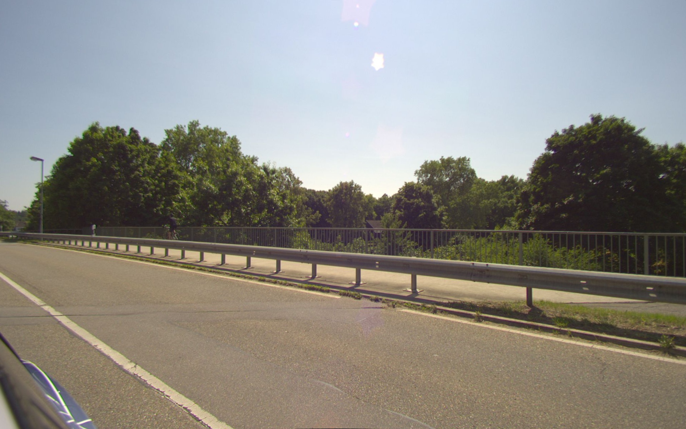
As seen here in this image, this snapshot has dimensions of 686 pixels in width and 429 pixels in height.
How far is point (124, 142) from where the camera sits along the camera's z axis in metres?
36.5

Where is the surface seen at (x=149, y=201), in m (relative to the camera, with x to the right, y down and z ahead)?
(-18.83, -1.11, 35.69)

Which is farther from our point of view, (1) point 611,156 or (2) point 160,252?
(1) point 611,156

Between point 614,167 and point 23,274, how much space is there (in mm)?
36766

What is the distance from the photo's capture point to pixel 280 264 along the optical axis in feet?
35.2

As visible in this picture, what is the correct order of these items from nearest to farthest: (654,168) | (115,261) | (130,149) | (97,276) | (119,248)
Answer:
1. (97,276)
2. (115,261)
3. (119,248)
4. (654,168)
5. (130,149)

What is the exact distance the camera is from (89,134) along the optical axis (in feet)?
117

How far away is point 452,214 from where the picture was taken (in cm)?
6914

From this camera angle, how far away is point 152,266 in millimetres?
11029

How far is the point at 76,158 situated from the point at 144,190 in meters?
7.45

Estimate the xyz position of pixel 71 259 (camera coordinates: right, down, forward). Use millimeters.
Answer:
(-10096, 1686, 13521)

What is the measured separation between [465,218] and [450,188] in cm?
700

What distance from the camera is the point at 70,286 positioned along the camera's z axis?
25.9 feet

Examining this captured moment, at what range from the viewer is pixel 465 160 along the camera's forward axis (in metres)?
75.4

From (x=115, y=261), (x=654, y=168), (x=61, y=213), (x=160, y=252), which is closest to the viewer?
(x=115, y=261)

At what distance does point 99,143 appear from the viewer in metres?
39.1

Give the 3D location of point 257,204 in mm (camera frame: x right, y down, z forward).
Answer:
(-5616, -598, 24985)

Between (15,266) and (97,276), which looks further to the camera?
(15,266)

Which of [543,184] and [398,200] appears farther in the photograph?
[398,200]

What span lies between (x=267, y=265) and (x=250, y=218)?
19.3 metres

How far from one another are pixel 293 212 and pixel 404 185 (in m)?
24.8

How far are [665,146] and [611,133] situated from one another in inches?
381

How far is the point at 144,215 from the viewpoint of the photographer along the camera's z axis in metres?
34.9
